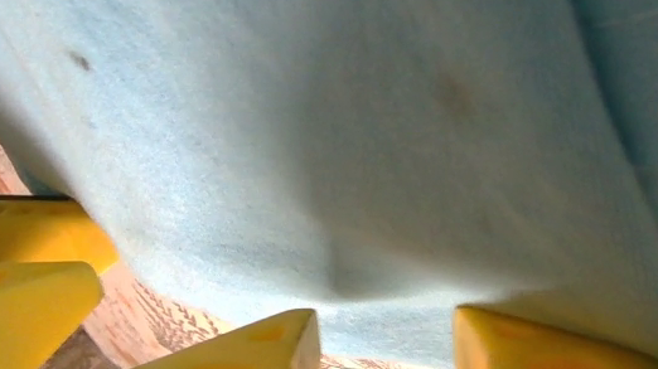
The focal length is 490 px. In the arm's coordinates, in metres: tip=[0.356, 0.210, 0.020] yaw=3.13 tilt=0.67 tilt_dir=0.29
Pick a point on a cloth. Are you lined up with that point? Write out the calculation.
Cloth: pixel (354, 79)
Where the gripper would land if it went straight down: (410, 306)
Gap right in the image ≈ -0.013 m
Gap up in the image ≈ 0.046 m
Image right, in the arm's axes = (cos(yaw), sin(yaw)) = (cos(3.13), sin(3.13)) = (-1.000, 0.012)
Image up, in the arm's axes = (-sin(yaw), cos(yaw)) = (-0.012, -1.000)
Move = gap right × image right + gap up × image up = -0.013 × (-1.000, 0.012) + 0.046 × (-0.012, -1.000) = (0.012, -0.046) m
New position = tip + move = (0.356, 0.210) + (0.012, -0.046) = (0.368, 0.164) m
Length of the move = √(0.012² + (-0.046)²) = 0.048 m
Lined up (within 0.02 m)? 0.048 ≥ 0.02, so no
